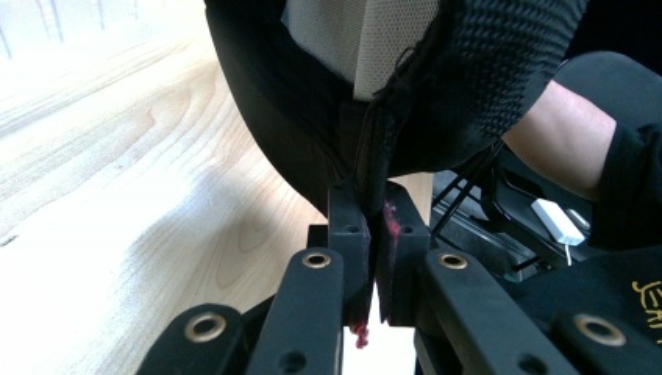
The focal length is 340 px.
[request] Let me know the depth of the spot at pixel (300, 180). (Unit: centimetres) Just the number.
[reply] 15.8
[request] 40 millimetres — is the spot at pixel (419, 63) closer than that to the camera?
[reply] No
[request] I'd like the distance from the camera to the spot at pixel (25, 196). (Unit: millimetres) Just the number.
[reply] 199
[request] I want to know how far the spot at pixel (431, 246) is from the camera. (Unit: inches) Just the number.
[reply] 3.3
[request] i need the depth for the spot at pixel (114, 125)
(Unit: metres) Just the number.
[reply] 0.257
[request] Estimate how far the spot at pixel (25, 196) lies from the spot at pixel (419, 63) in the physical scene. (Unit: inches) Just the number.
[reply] 9.4
